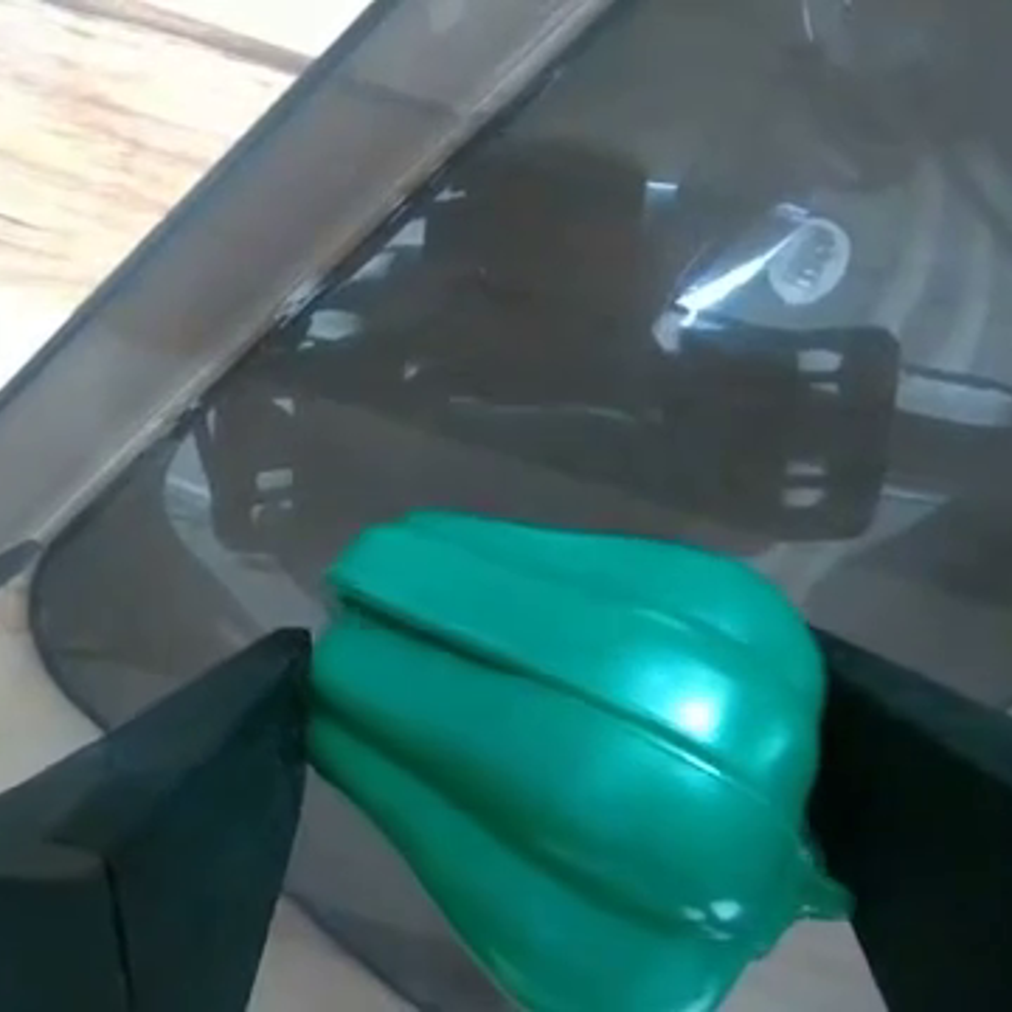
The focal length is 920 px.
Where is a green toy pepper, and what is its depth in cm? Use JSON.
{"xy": [572, 676], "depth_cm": 8.3}
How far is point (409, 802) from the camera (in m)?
0.09
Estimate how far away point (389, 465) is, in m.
0.14
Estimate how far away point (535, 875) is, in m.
0.08
